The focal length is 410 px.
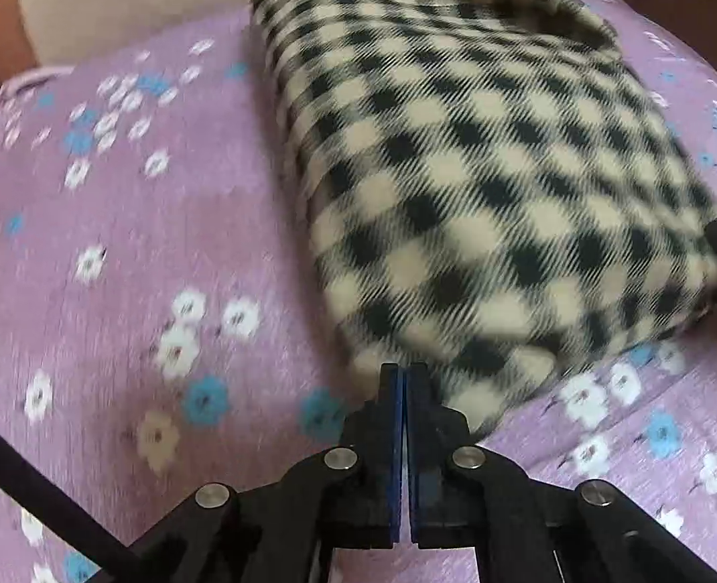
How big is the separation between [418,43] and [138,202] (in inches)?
7.51

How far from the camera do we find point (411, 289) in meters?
0.143

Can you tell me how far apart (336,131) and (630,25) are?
0.506m

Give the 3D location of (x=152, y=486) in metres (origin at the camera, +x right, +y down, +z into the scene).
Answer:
(-0.092, 0.086, 0.150)

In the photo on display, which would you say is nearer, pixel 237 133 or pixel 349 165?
pixel 349 165

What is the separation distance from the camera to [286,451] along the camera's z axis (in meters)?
0.160

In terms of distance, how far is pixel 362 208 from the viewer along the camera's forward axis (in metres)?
0.156

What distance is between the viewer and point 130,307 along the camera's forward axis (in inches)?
7.65

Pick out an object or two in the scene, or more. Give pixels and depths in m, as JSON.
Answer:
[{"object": "checked garment", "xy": [475, 197], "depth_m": 0.141}, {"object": "floral sheet", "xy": [106, 257], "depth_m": 0.210}]

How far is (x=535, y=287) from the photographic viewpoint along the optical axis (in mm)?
134

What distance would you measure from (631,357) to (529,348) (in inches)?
3.41

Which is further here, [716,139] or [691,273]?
[716,139]

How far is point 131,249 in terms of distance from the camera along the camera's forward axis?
0.212 meters

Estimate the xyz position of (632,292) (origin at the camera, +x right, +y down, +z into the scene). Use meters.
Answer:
(0.112, 0.002, 0.142)

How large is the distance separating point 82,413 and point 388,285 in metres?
0.164

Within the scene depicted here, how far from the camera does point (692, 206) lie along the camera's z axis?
0.551 ft

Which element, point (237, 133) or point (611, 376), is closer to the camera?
point (611, 376)

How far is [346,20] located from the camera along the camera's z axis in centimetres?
20.5
